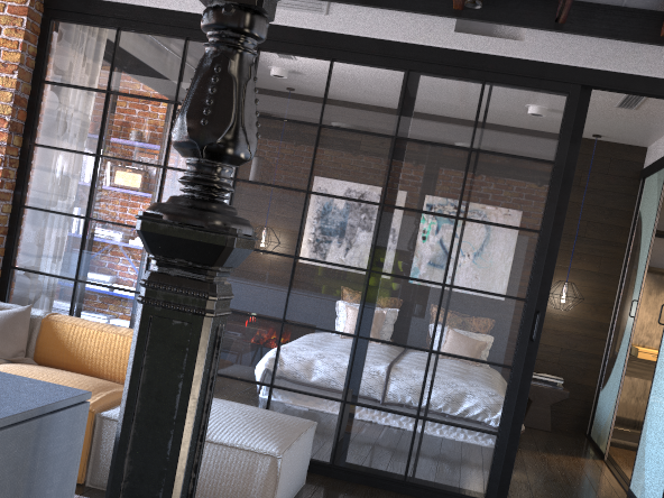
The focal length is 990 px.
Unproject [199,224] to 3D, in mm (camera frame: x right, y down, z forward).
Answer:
(-250, -45, 1862)

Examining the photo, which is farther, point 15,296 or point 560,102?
point 15,296

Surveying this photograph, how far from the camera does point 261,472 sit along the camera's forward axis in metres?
4.30

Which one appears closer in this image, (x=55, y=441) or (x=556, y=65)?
(x=55, y=441)

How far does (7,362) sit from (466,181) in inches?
104

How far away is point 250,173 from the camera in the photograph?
571cm

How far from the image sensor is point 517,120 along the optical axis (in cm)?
551

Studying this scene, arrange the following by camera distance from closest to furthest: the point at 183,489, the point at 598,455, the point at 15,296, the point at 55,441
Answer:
the point at 183,489 < the point at 55,441 < the point at 15,296 < the point at 598,455

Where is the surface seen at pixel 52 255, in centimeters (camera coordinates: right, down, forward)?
(-167, 3, 586)

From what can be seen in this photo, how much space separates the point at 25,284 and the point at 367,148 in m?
2.19

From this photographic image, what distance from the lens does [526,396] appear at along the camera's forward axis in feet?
18.0

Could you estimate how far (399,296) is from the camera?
5.57 meters

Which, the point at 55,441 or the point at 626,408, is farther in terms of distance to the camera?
the point at 626,408

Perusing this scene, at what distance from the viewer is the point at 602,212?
9.55 metres

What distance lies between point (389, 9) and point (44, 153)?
2.18 metres

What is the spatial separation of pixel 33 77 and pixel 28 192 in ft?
2.22

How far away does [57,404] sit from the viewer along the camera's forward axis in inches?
81.0

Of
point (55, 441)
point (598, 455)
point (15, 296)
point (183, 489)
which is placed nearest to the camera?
point (183, 489)

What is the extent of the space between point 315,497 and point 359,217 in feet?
5.16

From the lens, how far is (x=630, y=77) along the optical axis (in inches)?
213

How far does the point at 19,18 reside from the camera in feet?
18.7

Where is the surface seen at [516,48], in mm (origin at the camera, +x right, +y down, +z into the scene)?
(978, -1062, 5493)

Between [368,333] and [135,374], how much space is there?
12.3 feet
